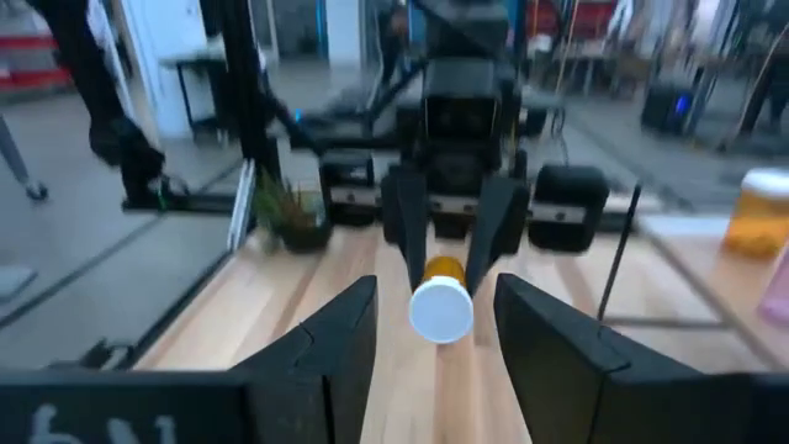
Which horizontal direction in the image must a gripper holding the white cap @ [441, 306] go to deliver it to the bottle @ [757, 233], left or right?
right
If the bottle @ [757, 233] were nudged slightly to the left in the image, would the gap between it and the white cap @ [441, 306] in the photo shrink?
yes
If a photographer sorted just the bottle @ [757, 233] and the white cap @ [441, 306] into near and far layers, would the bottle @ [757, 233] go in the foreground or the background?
the background
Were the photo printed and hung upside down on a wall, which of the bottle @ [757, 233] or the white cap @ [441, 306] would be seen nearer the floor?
the bottle
